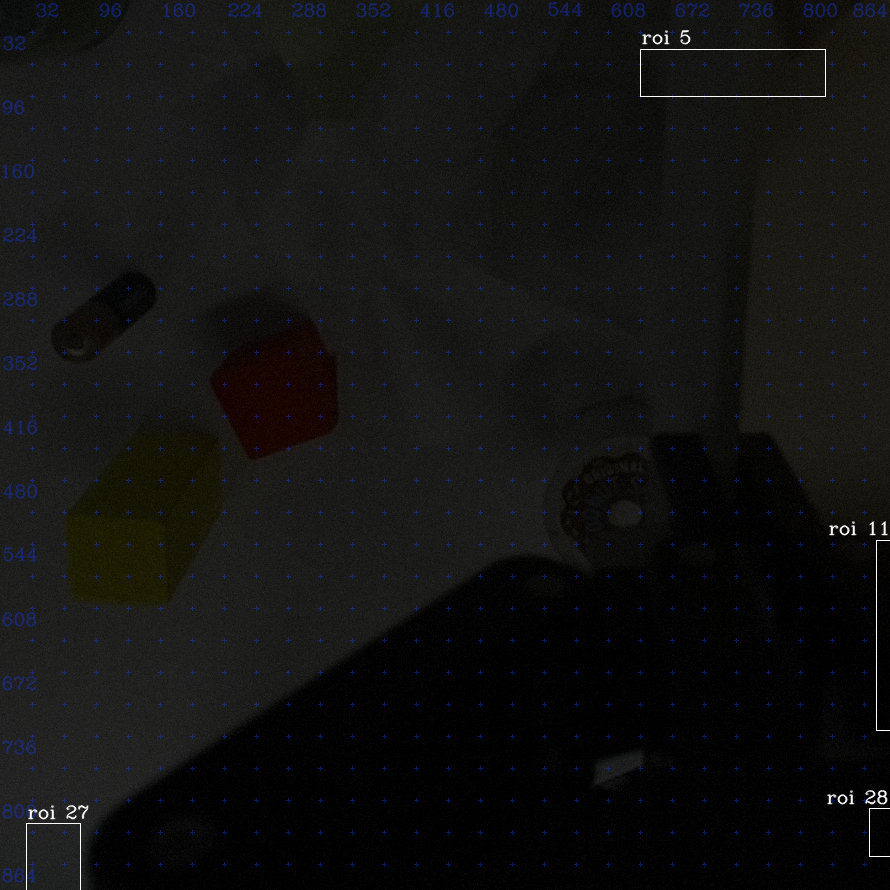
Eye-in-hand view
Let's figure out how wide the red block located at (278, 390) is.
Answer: 1.4 inches, roughly.
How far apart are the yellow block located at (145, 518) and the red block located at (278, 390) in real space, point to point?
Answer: It's about 2.0 inches.
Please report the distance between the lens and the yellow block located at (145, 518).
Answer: Its depth is about 11.9 inches.
